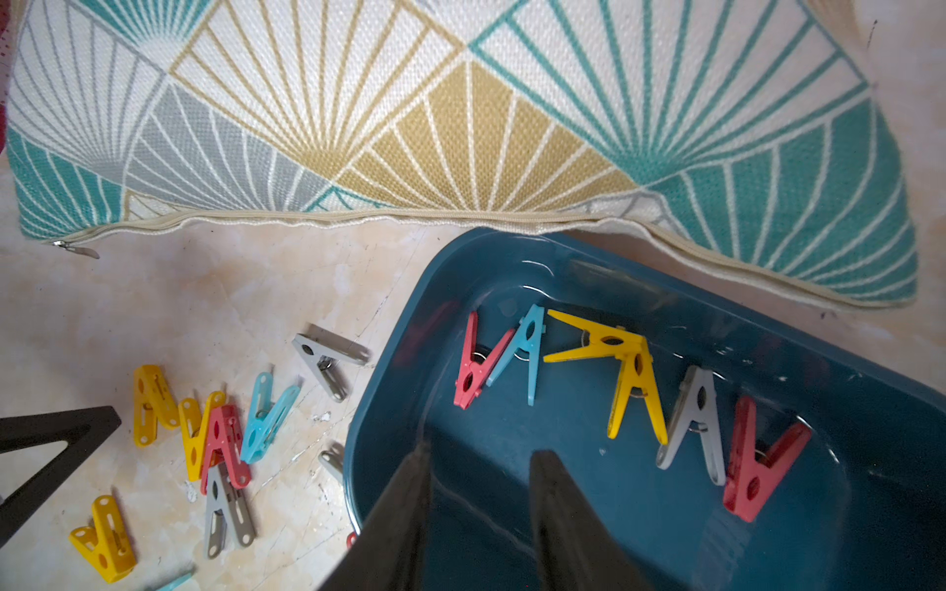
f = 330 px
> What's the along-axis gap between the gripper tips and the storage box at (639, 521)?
~50 mm
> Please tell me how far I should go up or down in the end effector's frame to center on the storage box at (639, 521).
down 102 mm
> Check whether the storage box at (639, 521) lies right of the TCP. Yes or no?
yes
